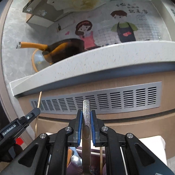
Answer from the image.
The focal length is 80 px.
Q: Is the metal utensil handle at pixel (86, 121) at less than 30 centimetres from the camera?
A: Yes
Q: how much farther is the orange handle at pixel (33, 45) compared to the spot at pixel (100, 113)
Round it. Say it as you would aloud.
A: Six centimetres
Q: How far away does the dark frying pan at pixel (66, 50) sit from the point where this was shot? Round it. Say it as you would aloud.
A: Forty-four centimetres
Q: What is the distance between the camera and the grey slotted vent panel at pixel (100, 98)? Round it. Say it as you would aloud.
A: Twenty-four centimetres
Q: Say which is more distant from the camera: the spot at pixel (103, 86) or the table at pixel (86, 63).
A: The spot at pixel (103, 86)
